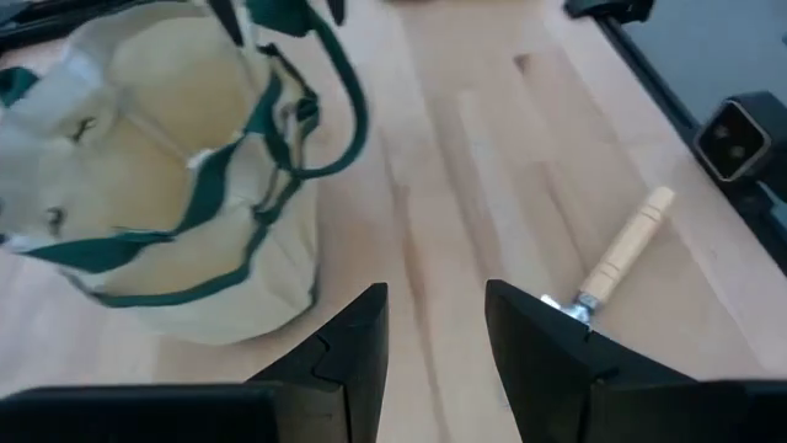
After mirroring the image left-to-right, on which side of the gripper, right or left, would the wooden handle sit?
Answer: left
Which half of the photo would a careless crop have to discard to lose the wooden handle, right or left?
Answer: right
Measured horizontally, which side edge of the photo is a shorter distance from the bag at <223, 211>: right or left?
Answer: left
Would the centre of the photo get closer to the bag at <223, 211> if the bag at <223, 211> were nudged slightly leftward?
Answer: no
